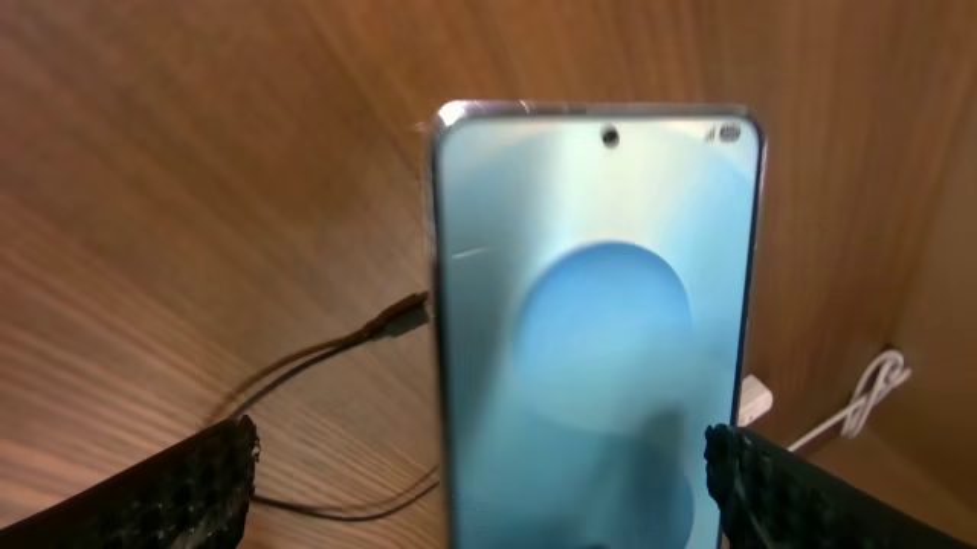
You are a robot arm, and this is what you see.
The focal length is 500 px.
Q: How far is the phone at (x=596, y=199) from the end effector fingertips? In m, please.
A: 0.053
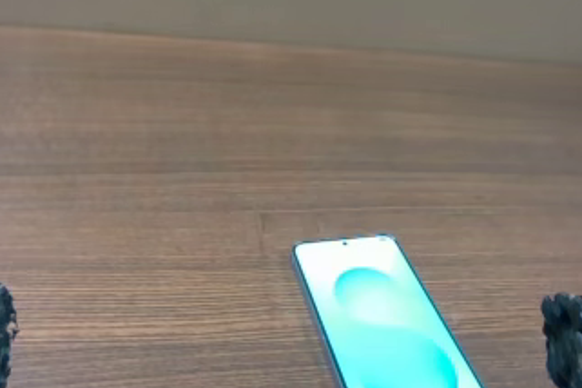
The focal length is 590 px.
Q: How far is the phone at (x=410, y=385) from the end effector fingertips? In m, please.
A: 0.219
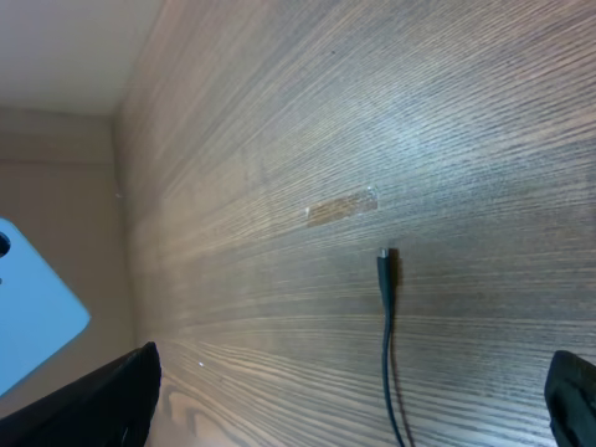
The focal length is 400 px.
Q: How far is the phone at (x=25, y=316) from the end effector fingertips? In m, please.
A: 0.175
